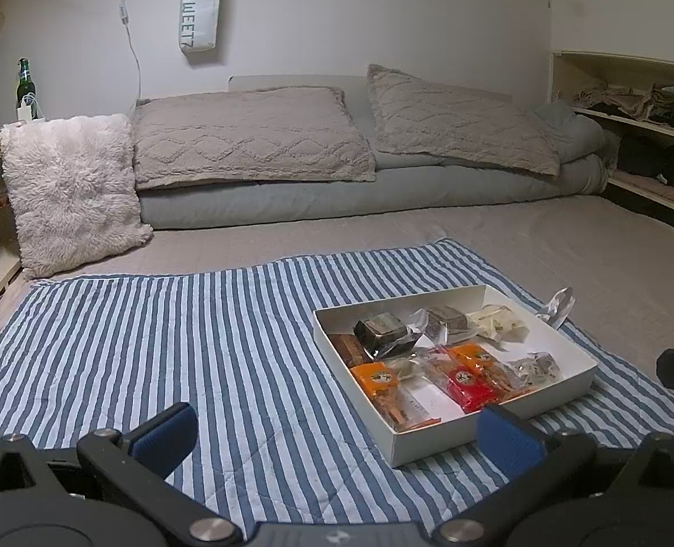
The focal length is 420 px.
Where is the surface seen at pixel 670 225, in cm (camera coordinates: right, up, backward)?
(128.5, 21.6, -125.4)

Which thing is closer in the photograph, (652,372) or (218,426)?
(218,426)

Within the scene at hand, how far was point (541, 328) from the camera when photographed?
600 mm

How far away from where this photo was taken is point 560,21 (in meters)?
1.52

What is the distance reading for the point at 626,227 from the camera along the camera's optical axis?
48.20 inches

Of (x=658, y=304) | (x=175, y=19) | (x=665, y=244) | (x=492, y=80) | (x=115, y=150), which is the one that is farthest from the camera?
(x=492, y=80)

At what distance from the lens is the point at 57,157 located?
79.1 centimetres

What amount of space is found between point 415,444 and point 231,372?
11.26 inches

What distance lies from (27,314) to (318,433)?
0.58 metres

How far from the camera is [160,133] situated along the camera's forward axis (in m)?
1.11

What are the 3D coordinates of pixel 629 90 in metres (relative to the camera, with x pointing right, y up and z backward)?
(1.411, 0.924, -1.549)

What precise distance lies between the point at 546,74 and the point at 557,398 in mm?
1813

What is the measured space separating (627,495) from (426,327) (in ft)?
1.97

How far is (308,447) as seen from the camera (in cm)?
43.2

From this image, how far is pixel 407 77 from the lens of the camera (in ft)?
4.84

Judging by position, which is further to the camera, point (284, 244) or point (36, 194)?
point (284, 244)

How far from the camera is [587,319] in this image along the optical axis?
71.1 cm

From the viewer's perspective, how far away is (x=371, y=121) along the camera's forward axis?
1438 mm

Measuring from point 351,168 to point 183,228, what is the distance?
0.53m

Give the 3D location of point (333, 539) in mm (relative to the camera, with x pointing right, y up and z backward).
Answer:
(-1, -41, -56)

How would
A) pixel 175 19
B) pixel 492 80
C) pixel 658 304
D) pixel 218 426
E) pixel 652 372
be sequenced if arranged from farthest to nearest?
pixel 492 80 > pixel 175 19 > pixel 658 304 > pixel 652 372 > pixel 218 426

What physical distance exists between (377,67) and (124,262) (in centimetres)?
114.9

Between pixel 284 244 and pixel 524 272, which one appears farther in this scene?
pixel 284 244
